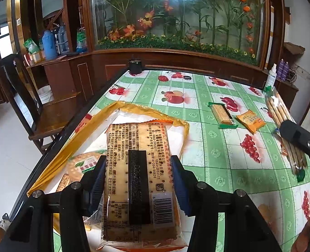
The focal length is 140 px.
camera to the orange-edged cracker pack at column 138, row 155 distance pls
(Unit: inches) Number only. 4.3
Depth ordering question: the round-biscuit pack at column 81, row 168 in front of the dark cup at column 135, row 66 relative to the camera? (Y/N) Y
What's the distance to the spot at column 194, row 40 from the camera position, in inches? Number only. 42.3
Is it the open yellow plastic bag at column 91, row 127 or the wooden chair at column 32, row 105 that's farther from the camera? wooden chair
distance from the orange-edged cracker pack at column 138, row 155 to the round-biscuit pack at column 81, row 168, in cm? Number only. 13.9
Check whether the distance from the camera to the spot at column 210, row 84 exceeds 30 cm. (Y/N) Y
